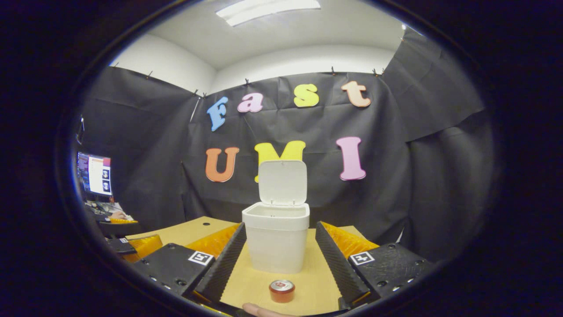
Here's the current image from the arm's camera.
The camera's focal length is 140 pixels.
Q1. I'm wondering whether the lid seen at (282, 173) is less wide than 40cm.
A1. yes

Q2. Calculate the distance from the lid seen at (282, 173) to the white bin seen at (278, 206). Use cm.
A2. 15.5cm

